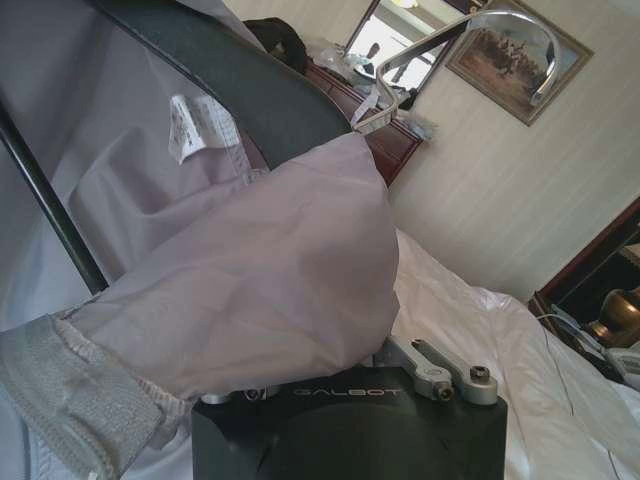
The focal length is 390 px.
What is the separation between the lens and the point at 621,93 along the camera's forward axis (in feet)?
9.243

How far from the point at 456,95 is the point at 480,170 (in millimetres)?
635

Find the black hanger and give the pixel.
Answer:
(251, 95)

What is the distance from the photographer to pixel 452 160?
324.9 centimetres

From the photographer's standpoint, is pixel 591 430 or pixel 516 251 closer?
pixel 591 430

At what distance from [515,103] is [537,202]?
81.3cm

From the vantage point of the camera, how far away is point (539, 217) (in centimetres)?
319.9

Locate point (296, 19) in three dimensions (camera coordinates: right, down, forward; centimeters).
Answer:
(-15.8, -186.4, 323.4)

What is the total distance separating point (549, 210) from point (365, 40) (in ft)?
6.646

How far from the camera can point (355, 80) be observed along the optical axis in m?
2.875

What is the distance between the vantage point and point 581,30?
9.089ft

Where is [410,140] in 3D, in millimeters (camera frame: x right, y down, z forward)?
(685, -741, 2818)

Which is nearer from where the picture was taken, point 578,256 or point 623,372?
point 623,372

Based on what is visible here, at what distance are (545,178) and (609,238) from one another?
2.175ft

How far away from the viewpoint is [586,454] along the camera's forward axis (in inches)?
29.39

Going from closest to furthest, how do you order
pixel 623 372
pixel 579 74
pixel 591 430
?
pixel 591 430, pixel 623 372, pixel 579 74

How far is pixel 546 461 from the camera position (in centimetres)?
70.9

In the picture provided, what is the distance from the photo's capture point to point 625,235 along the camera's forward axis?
9.675 feet
